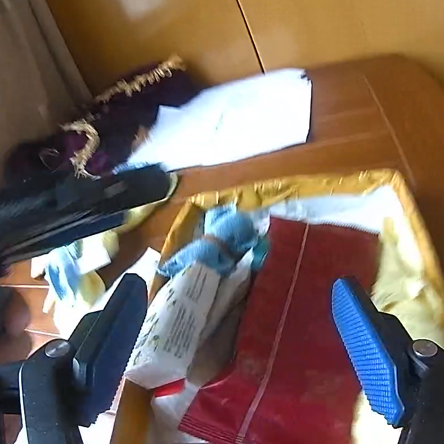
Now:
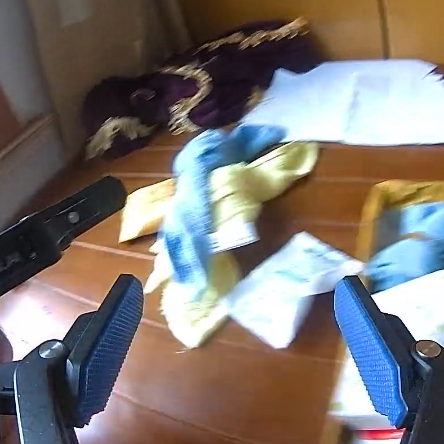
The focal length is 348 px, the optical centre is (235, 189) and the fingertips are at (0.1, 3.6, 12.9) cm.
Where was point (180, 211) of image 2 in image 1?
[58, 247]
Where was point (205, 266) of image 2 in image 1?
[73, 286]
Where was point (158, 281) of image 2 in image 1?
[51, 302]
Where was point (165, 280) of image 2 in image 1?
[54, 301]
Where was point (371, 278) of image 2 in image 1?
[163, 276]
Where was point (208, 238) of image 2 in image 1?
[75, 265]
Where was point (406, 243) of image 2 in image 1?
[193, 245]
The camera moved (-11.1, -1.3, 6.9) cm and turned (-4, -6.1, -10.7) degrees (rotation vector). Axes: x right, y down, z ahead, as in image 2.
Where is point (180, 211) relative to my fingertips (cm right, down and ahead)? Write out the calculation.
Same point in image 1: (58, 247)
Lens distortion: too large to triangulate
Estimated depth ≈ 27.8 cm
Right of the camera = (x - centre x) · depth / focal length = (180 - 235) · 27.8 / 348 = -4.4 cm
Down from the camera = (y - centre y) · depth / focal length = (211 - 189) · 27.8 / 348 = 1.8 cm
Offset = (right, down, depth) - fingertips = (-4.4, 1.8, 27.8) - (0.1, 3.6, 12.9) = (-4.5, -1.8, 14.9) cm
Between the fingers? no
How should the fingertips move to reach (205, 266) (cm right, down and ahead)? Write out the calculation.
Same point in image 1: (73, 286)
Lens distortion: too large to triangulate
Estimated depth ≈ 25.1 cm
Right of the camera ≈ -2.2 cm
Down from the camera ≈ 5.7 cm
Offset = (right, down, depth) - fingertips = (-2.2, 5.7, 25.1) - (0.1, 3.6, 12.9) = (-2.3, 2.1, 12.2) cm
Between the fingers? no
